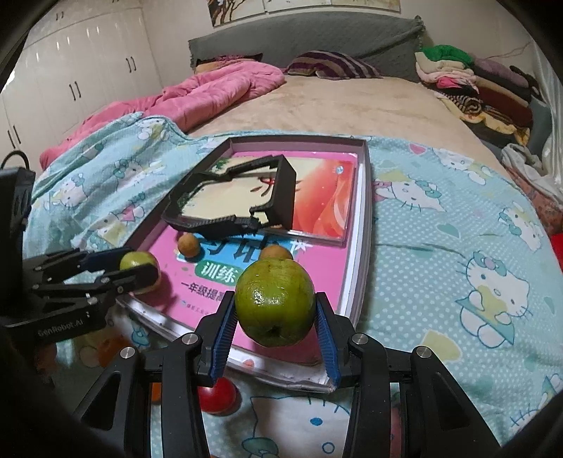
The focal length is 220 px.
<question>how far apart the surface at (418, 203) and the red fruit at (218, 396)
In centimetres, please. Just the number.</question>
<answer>26.3</answer>
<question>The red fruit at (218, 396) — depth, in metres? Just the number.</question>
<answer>0.106</answer>
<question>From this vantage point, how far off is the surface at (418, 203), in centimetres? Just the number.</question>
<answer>20.9</answer>
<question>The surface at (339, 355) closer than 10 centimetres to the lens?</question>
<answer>yes</answer>
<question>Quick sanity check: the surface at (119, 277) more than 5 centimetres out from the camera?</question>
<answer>yes</answer>
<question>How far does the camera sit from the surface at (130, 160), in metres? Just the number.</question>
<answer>0.367</answer>
